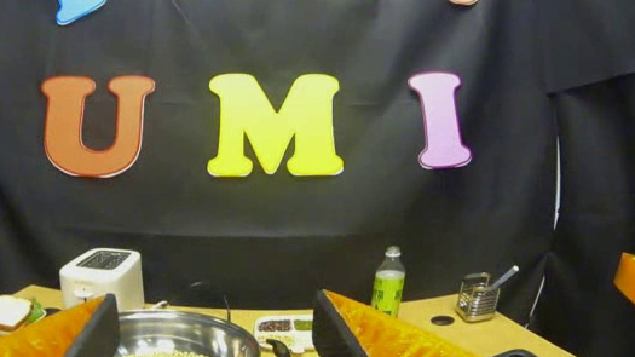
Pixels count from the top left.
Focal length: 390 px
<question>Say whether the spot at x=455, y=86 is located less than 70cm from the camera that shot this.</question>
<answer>No.</answer>
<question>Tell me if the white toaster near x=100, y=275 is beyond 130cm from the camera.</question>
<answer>No.</answer>
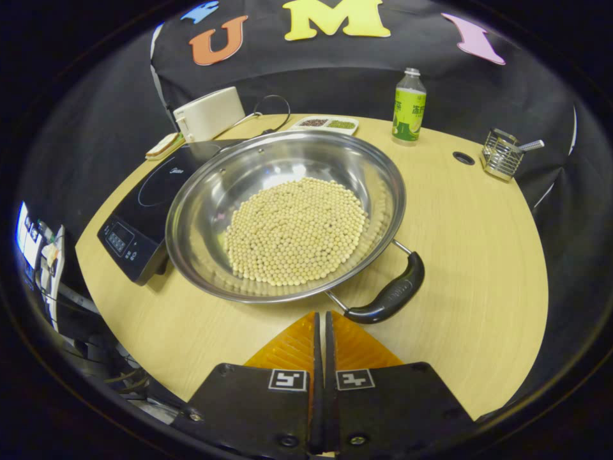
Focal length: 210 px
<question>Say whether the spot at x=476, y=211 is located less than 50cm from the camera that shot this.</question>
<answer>Yes.</answer>
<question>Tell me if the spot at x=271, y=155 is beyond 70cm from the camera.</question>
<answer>No.</answer>
